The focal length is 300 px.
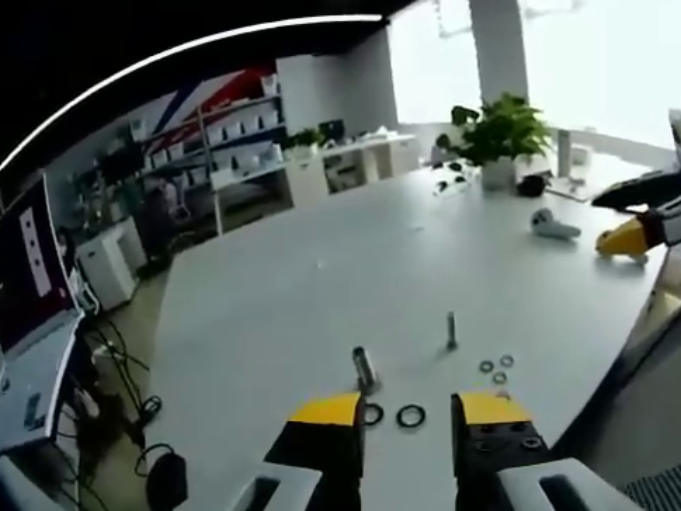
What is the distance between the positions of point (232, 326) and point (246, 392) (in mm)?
185

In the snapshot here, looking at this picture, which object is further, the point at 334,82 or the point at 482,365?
the point at 334,82

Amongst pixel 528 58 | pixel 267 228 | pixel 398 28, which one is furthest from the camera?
pixel 398 28

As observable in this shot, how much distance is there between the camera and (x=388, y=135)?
3.57 m

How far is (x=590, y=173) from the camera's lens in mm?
959

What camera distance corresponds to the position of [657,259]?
1.207 feet

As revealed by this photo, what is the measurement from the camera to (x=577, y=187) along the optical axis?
81.2 cm

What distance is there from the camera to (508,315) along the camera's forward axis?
0.39 meters

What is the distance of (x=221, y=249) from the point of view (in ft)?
3.19

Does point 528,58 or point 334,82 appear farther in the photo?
point 334,82

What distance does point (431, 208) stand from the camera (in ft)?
2.87

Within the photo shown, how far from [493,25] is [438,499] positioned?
3156 millimetres

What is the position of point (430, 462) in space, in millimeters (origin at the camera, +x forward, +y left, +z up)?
(238, -79, -210)

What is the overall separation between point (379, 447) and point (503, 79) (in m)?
2.93

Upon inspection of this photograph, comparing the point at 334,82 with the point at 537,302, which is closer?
the point at 537,302

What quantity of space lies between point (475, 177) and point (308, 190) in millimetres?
2188

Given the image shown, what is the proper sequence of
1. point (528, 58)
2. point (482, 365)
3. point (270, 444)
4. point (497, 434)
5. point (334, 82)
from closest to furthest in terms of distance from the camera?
point (497, 434) → point (270, 444) → point (482, 365) → point (528, 58) → point (334, 82)

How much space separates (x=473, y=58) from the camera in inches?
101.37

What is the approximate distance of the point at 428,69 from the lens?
10.661ft

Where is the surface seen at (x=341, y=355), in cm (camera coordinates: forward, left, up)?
(41.6, 0.2, -14.5)

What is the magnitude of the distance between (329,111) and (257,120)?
4.431ft

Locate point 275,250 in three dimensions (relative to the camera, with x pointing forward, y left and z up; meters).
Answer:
(0.839, 0.186, 0.014)

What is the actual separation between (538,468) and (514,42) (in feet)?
9.67
